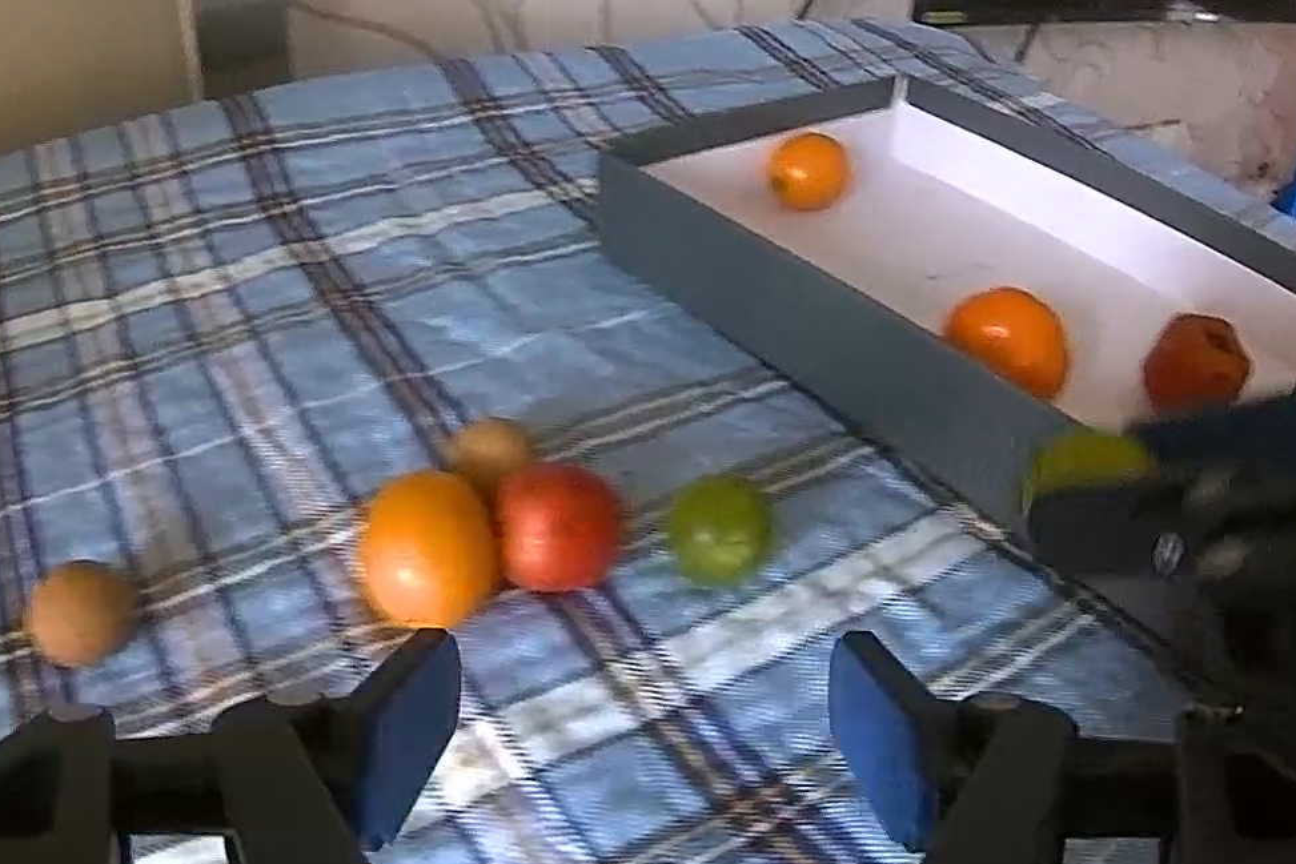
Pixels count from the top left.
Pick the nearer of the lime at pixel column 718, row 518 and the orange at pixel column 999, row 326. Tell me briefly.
Closer: the lime

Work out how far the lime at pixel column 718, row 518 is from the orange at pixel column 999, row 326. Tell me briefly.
About 10.2 centimeters, straight-line.

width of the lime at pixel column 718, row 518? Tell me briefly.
2.4 centimeters wide.

